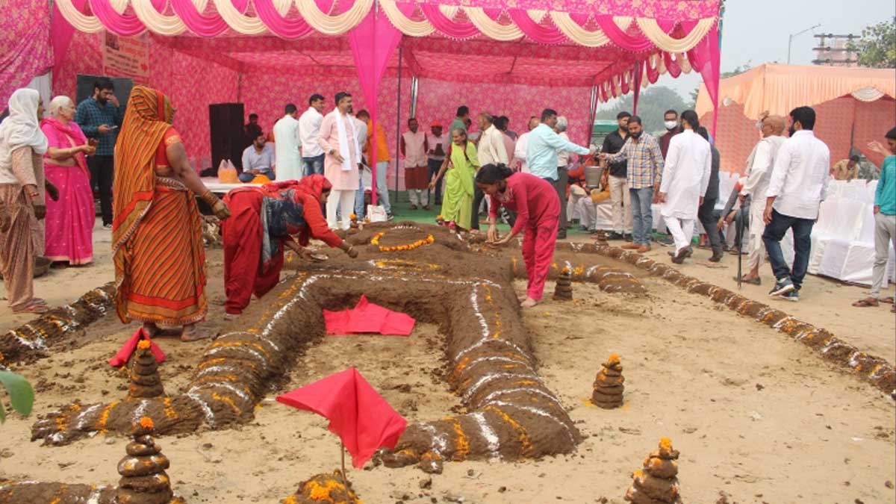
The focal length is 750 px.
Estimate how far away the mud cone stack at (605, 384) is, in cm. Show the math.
Edges: (613, 353), (606, 409)
Physical size ≈ 31.4 cm
Size in the image = √((613 − 606)² + (409 − 353)²) = 56 px
Distance = focal length × physical size ÷ size in the image = 750 × 31.4 ÷ 56 = 420.5 cm
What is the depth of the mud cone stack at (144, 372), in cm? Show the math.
Edges: (145, 339), (145, 399)
Physical size ≈ 31.4 cm
Size in the image = 399 − 339 = 60 px
Distance = focal length × physical size ÷ size in the image = 750 × 31.4 ÷ 60 = 392.5 cm
